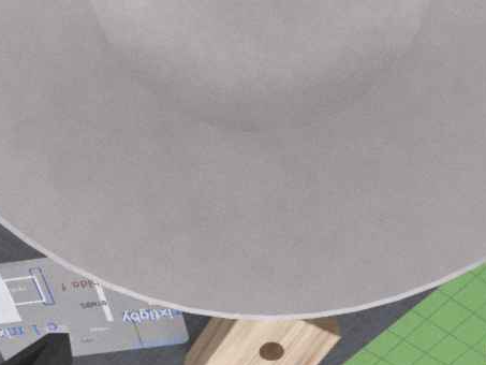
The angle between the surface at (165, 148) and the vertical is 20°.
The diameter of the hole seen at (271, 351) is 1.0 centimeters.
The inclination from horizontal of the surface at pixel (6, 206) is 90°.
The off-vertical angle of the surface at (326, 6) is 90°.
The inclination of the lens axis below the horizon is 65°.
